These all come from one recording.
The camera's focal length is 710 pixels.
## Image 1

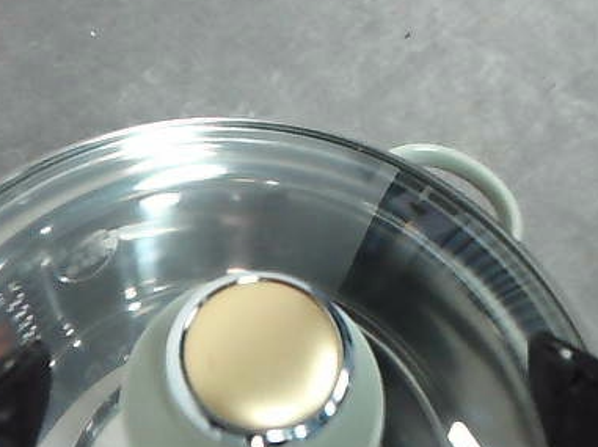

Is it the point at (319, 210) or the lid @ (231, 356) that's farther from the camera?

The point at (319, 210)

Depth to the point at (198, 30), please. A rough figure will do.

50 centimetres

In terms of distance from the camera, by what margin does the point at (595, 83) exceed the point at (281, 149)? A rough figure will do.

23 centimetres

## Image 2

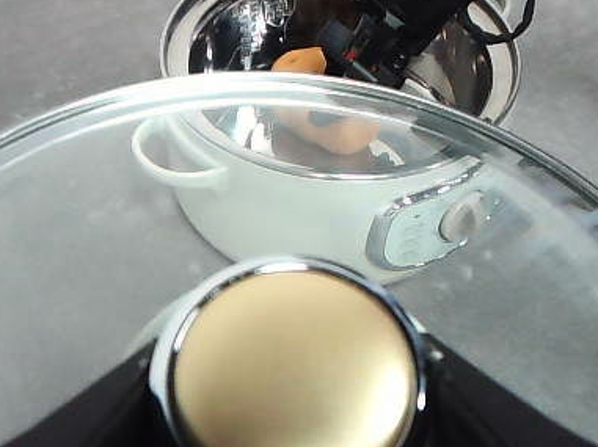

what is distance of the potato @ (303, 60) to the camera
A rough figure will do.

46 centimetres

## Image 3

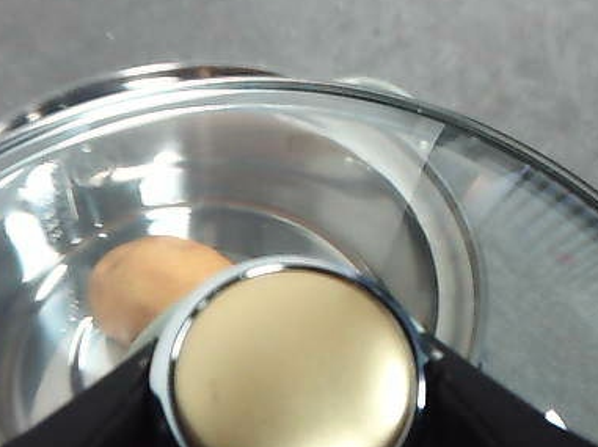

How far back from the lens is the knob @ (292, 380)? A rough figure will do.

10 centimetres

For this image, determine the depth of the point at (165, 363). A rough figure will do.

11 centimetres

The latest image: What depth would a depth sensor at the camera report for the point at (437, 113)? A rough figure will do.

22 centimetres

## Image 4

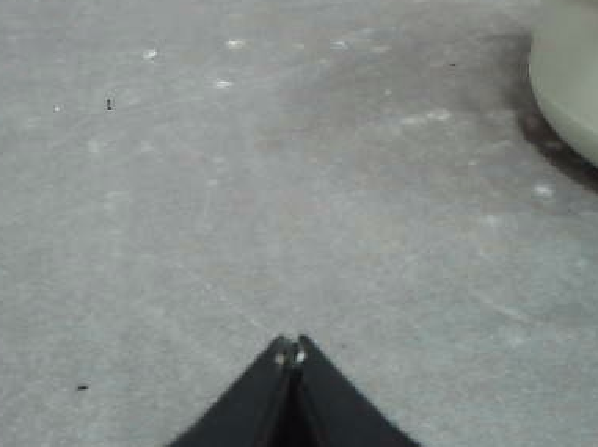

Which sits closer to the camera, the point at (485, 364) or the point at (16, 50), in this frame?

The point at (485, 364)

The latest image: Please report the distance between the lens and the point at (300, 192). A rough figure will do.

37 centimetres

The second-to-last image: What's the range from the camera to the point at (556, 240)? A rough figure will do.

20 centimetres

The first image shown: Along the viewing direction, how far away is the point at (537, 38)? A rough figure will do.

54 centimetres

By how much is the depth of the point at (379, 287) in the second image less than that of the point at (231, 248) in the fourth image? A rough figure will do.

22 centimetres

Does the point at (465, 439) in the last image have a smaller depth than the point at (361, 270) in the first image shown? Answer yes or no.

Yes

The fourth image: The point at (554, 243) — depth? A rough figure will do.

32 centimetres

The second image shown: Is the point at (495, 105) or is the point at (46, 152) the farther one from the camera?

The point at (495, 105)

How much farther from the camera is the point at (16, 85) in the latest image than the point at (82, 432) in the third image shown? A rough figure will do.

40 centimetres

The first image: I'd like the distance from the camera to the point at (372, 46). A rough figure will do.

51 centimetres

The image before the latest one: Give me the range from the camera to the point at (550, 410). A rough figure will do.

40 centimetres

